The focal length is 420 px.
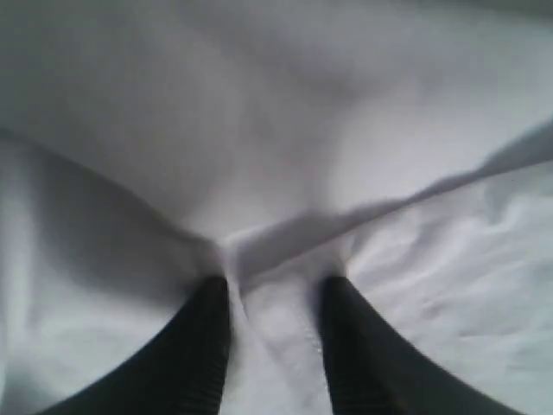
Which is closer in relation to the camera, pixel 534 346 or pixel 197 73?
pixel 197 73

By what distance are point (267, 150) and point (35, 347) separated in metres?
0.080

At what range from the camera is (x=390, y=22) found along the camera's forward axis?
10.4 centimetres

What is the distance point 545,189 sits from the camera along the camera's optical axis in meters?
0.115

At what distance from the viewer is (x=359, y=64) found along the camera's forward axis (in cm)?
10.5

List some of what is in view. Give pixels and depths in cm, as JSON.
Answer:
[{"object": "cloth", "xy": [285, 130], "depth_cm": 10.7}]

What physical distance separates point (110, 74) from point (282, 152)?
45mm

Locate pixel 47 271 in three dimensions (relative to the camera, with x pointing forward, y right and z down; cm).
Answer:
(11.0, -5.8, 2.0)

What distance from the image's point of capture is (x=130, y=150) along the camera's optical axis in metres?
0.106

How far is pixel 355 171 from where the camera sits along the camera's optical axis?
0.109 meters

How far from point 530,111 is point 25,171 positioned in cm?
12.7

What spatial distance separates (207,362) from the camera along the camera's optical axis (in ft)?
0.297

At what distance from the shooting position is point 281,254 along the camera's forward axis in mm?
117

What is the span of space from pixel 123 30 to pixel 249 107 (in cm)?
3.4

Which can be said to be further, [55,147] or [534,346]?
[534,346]

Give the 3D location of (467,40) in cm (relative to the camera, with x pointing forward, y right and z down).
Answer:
(10.6, 4.7, -3.7)

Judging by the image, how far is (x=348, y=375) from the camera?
0.092 metres
